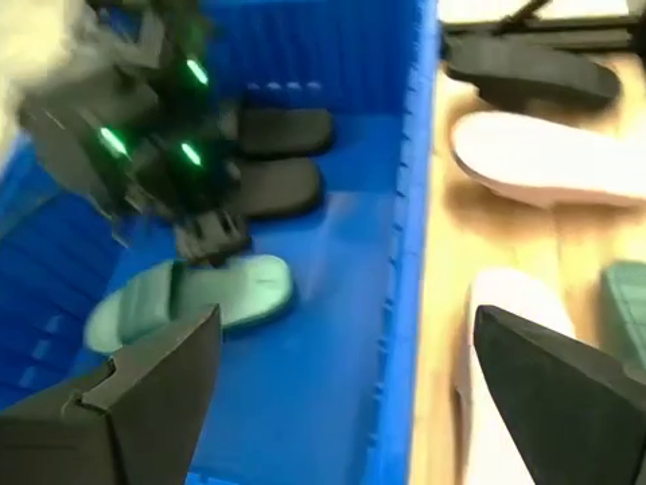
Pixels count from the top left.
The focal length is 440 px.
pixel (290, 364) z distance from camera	19.5in
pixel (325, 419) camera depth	18.1in
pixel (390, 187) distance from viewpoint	23.4in
